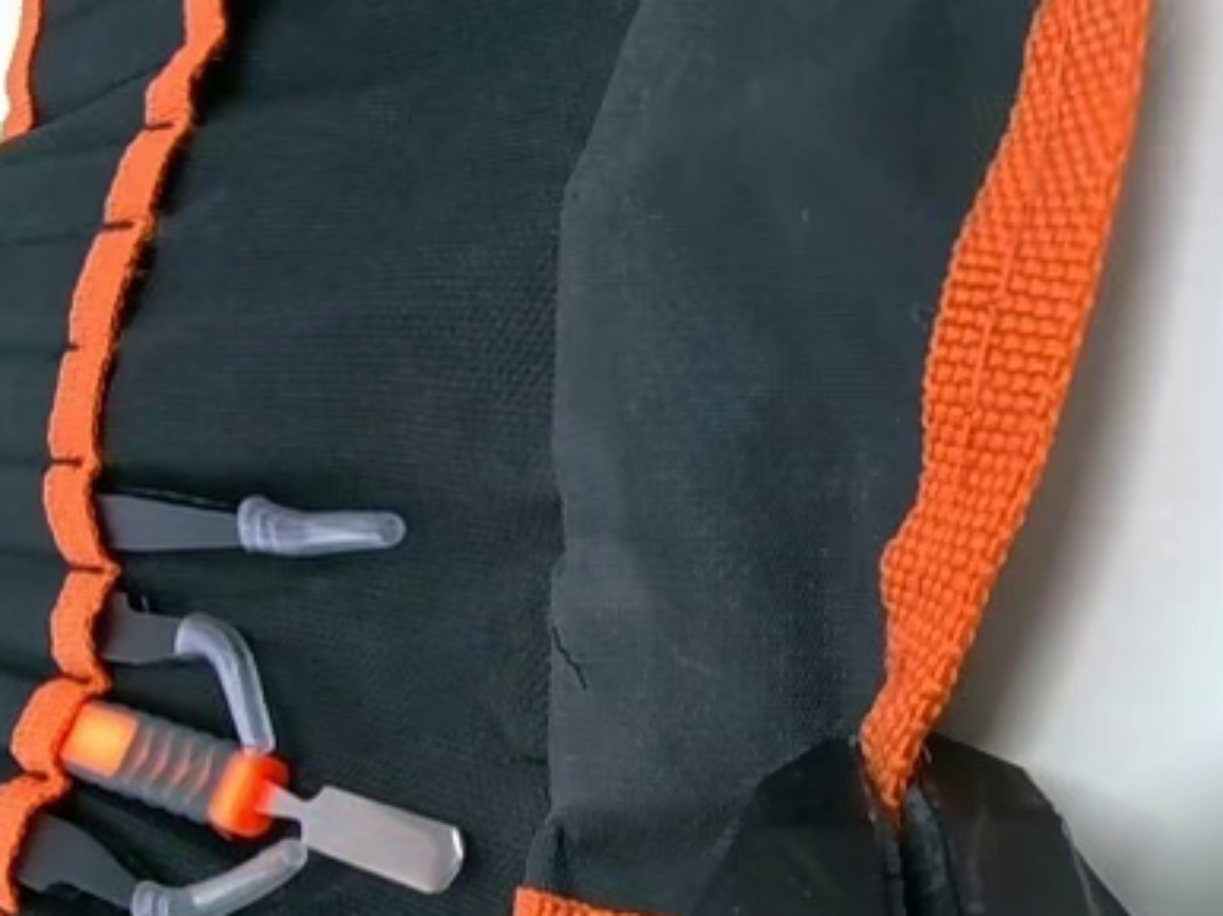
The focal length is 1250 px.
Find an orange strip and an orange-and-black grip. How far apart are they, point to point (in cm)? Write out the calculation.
Orange strip: at (1034, 239), depth ≈ 9.0 cm
Orange-and-black grip: at (169, 765), depth ≈ 14.7 cm
Difference in the image plane ≈ 10.0 cm
Depth difference = 14.7 - 9.0 = 5.7 cm
Distance = sqrt(difference in the image plane^2 + depth difference^2) = sqrt(10.0^2 + 5.7^2) = 11.5 cm
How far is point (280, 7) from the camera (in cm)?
16.7
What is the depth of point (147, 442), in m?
0.159
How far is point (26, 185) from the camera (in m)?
0.187
